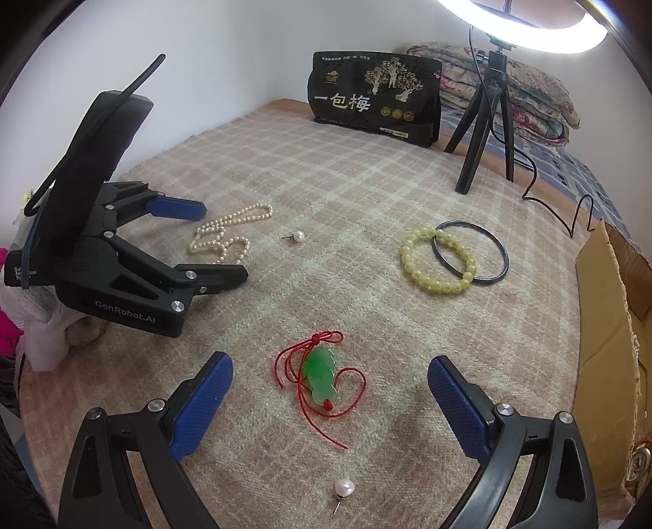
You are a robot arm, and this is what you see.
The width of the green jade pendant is 16 millimetres.
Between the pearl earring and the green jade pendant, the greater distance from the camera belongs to the green jade pendant.
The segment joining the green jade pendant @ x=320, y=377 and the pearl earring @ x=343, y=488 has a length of 59 millimetres.
